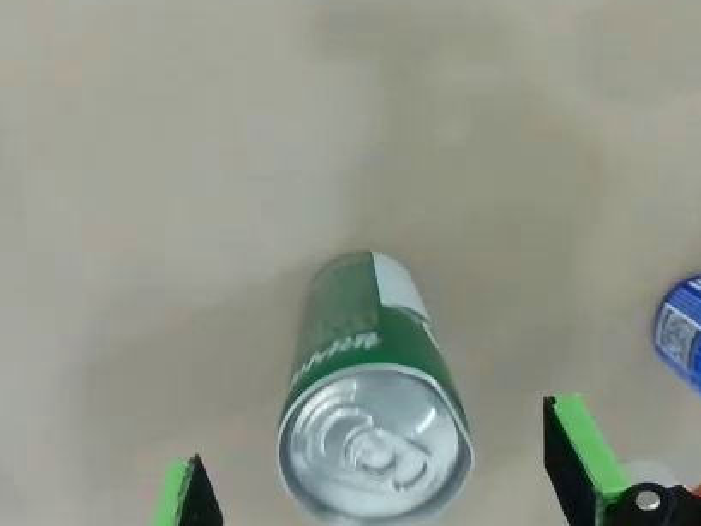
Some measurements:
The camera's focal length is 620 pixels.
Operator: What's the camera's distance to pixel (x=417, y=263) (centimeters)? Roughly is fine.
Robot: 28 cm
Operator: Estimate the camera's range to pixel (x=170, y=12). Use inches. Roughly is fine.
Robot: 10 in
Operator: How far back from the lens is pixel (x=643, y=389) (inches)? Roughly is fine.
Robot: 12 in
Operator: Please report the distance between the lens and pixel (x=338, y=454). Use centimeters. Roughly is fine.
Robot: 16 cm
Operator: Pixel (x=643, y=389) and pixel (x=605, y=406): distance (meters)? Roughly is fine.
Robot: 0.02 m
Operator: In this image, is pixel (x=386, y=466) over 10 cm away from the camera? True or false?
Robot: True
